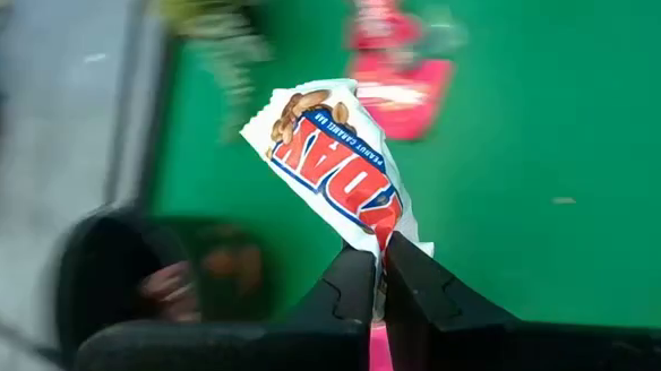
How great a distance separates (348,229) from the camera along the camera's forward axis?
0.099 meters

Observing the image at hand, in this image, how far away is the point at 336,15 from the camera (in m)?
0.363

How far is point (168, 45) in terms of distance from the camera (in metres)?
0.438

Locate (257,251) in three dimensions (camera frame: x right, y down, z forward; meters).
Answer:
(-0.070, 0.064, 0.351)

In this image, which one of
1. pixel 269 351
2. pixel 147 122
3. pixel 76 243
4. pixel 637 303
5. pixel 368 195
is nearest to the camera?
pixel 269 351

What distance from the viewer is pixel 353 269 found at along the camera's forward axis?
0.078m

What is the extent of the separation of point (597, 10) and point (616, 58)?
0.131ft

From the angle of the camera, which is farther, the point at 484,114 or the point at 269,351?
the point at 484,114

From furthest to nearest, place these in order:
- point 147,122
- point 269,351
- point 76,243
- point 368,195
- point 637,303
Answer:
point 147,122 > point 76,243 > point 637,303 > point 368,195 > point 269,351

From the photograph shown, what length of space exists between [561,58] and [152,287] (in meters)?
0.442

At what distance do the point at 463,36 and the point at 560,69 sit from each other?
0.265 feet

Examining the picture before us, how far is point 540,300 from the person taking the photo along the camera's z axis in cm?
28.2

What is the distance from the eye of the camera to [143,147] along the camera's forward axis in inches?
17.41

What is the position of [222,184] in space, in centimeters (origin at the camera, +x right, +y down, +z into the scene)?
(-12.1, -0.1, 40.9)

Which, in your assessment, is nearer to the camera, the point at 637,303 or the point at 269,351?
the point at 269,351

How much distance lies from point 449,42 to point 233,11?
0.642ft

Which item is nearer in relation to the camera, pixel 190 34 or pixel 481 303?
pixel 481 303

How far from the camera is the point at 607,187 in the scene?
0.269 meters

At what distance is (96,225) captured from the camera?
0.306 metres

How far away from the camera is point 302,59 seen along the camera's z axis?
0.376m

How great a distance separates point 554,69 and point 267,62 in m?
0.268

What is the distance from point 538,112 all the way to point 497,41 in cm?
6.9

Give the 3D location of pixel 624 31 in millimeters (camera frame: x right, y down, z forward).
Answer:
(216, -114, 270)
